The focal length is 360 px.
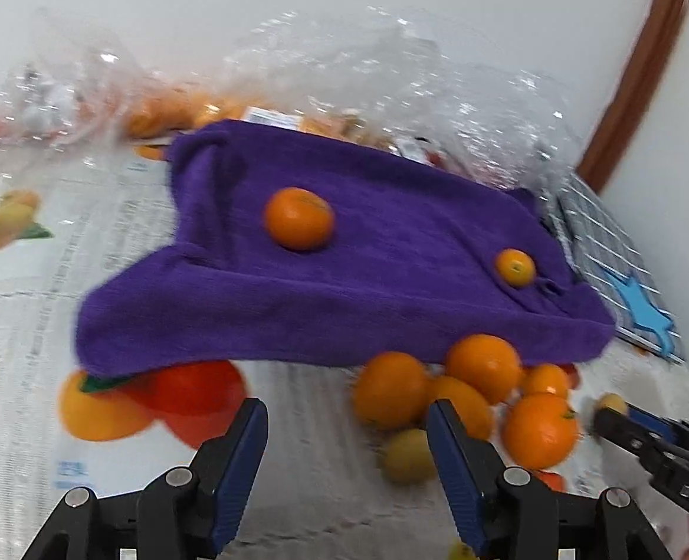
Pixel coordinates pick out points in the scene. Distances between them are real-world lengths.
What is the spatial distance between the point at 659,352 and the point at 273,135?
49.6cm

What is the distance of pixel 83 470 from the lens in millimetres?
93

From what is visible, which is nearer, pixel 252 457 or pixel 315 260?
pixel 252 457

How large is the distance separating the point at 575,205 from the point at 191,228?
487 mm

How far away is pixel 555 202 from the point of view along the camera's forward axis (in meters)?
0.415

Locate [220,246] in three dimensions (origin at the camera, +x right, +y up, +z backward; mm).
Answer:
(-67, 19, -188)

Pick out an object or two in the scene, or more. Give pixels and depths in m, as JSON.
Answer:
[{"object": "towel", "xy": [354, 271], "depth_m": 0.229}]

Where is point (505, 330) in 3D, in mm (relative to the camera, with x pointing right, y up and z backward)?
(93, -28, -194)

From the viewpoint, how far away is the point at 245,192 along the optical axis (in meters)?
0.262

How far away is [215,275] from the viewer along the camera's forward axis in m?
0.141

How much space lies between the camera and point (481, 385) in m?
0.162

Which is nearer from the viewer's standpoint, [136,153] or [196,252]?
[196,252]

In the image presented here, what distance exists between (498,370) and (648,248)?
24.97 inches

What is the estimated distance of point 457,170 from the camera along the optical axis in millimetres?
398

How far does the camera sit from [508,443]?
0.524 feet

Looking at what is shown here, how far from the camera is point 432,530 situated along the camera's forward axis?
121 mm

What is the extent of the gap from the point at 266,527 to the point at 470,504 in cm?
7.8

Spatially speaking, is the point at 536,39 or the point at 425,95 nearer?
the point at 425,95
